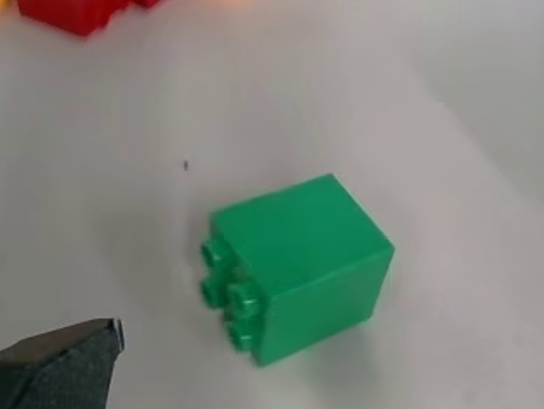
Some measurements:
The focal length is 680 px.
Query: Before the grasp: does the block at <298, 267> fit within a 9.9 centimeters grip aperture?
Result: yes
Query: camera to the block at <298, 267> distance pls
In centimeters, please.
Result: 17.2 centimeters
